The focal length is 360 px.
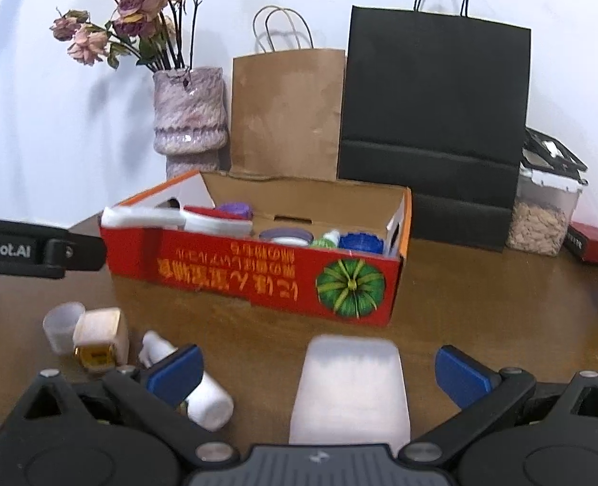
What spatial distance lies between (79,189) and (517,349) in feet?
3.40

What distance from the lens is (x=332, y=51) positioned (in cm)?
48.4

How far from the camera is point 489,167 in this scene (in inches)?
16.46

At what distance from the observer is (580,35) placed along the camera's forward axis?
369mm

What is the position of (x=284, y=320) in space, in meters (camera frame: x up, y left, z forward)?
(-0.068, 0.013, 0.310)

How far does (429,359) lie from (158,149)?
20.74 inches

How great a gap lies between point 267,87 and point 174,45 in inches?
7.93

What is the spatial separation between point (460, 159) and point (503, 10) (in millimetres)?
287

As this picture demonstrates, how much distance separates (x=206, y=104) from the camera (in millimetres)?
541

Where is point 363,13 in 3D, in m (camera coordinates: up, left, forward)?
(0.315, -0.082, 0.407)

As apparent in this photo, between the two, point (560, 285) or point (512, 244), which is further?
point (512, 244)

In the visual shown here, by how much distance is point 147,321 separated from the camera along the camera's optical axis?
0.30m

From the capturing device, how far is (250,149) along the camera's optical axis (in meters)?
0.58

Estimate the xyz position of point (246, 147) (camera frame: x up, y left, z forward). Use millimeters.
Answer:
(163, 90, 588)

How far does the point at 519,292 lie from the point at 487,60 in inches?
11.69

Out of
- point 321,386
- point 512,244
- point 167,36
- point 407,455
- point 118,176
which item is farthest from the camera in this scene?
point 118,176

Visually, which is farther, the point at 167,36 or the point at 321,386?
the point at 167,36

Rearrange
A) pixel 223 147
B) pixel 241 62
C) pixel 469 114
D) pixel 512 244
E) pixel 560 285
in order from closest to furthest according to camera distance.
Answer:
pixel 560 285
pixel 469 114
pixel 512 244
pixel 241 62
pixel 223 147

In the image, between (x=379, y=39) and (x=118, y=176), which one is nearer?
(x=379, y=39)

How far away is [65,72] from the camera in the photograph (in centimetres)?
72.3

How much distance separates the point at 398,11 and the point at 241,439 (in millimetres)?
507

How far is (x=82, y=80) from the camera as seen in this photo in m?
0.71

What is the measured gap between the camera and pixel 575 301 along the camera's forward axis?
325 mm
